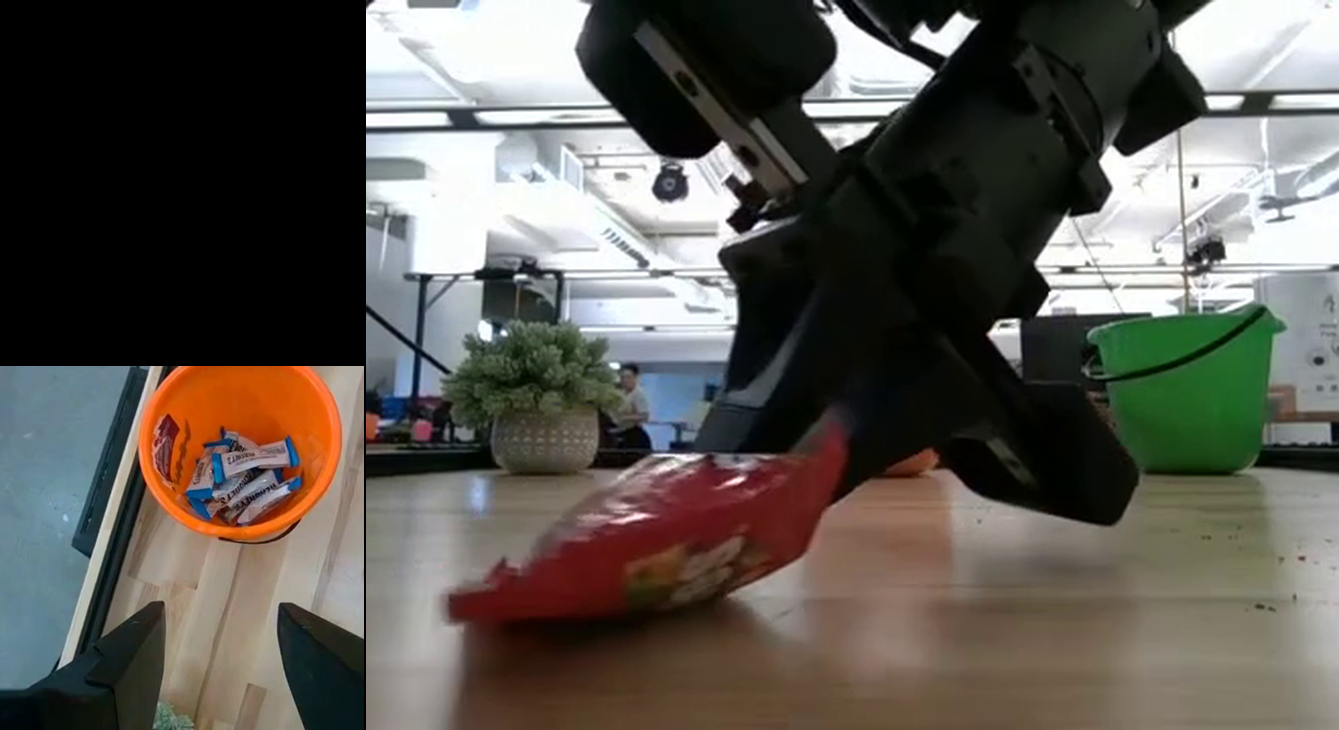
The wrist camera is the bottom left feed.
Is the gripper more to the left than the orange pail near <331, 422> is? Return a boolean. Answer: True
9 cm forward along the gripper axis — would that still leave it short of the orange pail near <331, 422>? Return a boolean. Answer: True
